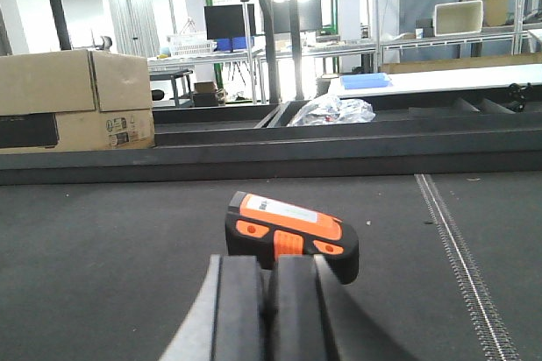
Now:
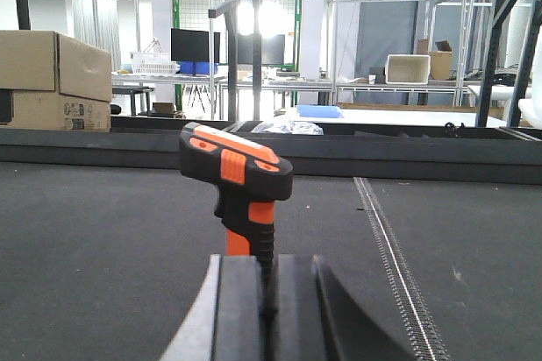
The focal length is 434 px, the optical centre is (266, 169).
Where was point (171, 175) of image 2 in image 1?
[219, 188]
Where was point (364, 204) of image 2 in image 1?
[432, 215]
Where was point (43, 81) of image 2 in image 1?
[83, 101]
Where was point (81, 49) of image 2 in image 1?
[116, 61]
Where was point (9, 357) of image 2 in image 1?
out of view
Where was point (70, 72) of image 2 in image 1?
[108, 87]
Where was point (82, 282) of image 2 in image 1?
[140, 347]
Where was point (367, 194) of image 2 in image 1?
[433, 200]
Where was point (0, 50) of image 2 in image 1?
[37, 74]
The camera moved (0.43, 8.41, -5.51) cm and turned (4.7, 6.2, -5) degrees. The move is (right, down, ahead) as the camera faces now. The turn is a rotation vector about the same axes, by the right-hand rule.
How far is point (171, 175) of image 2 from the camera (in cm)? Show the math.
Same point in image 1: (219, 188)
Lens distortion: small
Corrected for the turn = (219, 188) rotated by (-4.7, -6.2, 5) degrees = (167, 218)
Shift in y = 218 - 175 = 43 px
Pixels from centre = 218 - 169 = 49 px
Depth = (focal length * move down - pixels from centre * move ahead) / shift = (434 * 8.41 - 49 * (-5.51)) / 43 = (3649.94 - (-269.99)) / 43 = 3919.93 / 43 = 91.2 cm
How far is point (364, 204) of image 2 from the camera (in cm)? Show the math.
Same point in image 1: (432, 215)
Lens distortion: small
Corrected for the turn = (432, 215) rotated by (-4.7, -6.2, 5) degrees = (376, 261)
Shift in y = 261 - 204 = 57 px
Pixels from centre = 261 - 169 = 92 px
Depth = (focal length * move down - pixels from centre * move ahead) / shift = (434 * 8.41 - 92 * (-5.51)) / 57 = (3649.94 - (-506.92)) / 57 = 4156.86 / 57 = 72.9 cm
